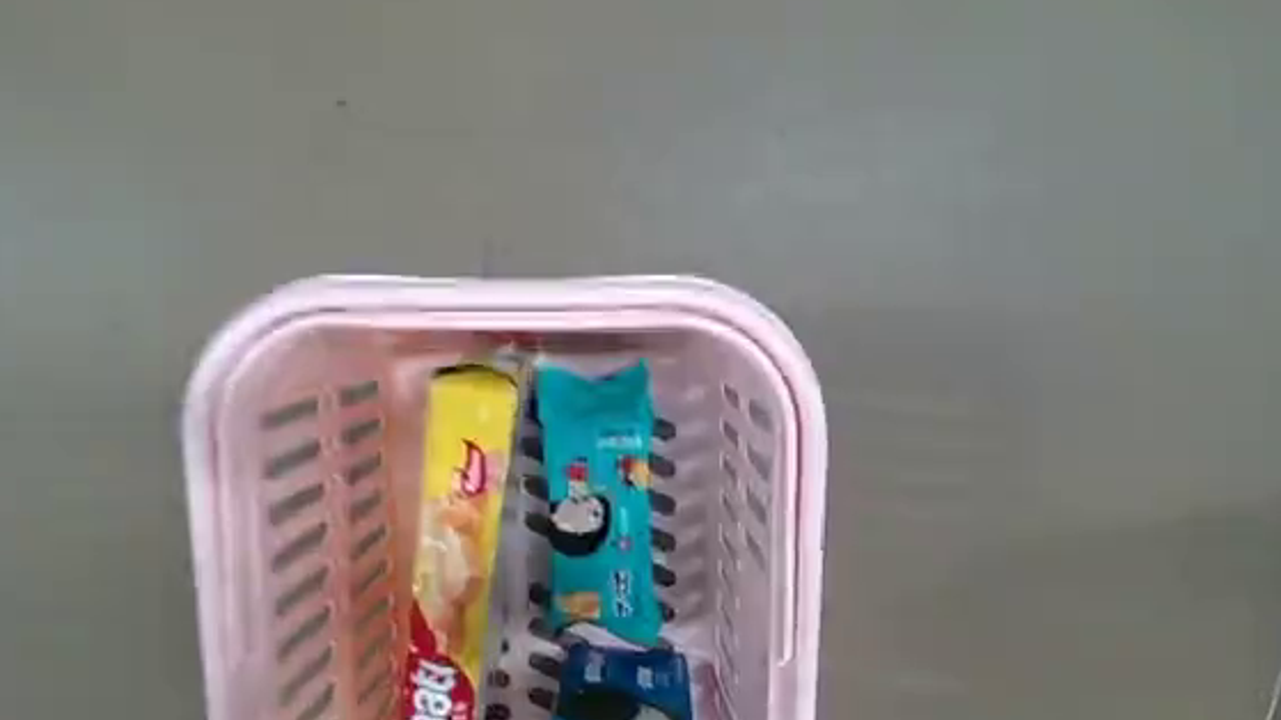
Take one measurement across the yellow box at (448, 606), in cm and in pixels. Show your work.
Physical size ~ 2.8 cm
Edges: (414, 602), (486, 611)
Size in pixels = sqrt((486 - 414)**2 + (611 - 602)**2) = 73 px
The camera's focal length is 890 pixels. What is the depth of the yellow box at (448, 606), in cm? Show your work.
Depth = focal length * physical size / size in pixels = 890 * 2.8 / 73 = 34.1 cm
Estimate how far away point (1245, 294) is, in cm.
41.1
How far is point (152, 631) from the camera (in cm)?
44.7
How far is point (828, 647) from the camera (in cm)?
44.4
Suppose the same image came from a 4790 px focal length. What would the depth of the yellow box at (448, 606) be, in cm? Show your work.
Depth = focal length * physical size / size in pixels = 4790 * 2.8 / 73 = 183.7 cm
